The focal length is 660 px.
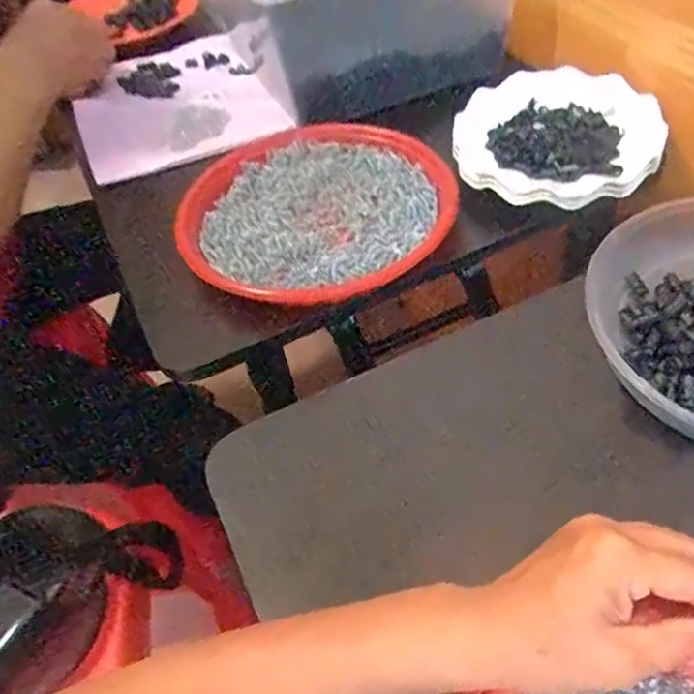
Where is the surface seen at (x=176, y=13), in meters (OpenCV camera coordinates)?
(-0.239, -0.473, 0.977)

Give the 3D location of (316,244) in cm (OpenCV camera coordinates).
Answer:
(-2.6, -8.9, 58.4)

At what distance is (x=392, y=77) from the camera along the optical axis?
2.293 feet

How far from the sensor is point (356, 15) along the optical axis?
2.080ft

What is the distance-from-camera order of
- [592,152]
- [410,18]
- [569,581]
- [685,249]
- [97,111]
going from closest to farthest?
1. [569,581]
2. [685,249]
3. [592,152]
4. [410,18]
5. [97,111]

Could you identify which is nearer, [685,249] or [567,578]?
[567,578]

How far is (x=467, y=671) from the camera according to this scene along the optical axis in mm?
271

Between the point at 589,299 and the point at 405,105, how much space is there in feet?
1.222

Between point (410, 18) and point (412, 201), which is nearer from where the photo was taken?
point (412, 201)

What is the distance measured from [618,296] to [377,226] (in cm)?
21.4

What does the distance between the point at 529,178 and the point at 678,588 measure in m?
0.407

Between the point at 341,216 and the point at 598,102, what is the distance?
27.9cm

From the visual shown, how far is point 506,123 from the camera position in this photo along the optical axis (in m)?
0.639

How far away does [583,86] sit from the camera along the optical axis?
0.648 meters

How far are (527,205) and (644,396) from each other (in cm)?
22.0

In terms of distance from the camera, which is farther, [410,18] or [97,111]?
[97,111]

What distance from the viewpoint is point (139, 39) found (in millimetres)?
993

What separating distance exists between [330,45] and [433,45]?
4.39 inches

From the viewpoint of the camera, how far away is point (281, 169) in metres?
0.658

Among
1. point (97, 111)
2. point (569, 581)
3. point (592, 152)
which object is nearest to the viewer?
point (569, 581)

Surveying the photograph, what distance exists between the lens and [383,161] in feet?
2.139

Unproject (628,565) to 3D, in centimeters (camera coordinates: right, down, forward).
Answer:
(11.4, 8.9, 25.9)

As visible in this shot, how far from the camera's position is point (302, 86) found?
0.692 m
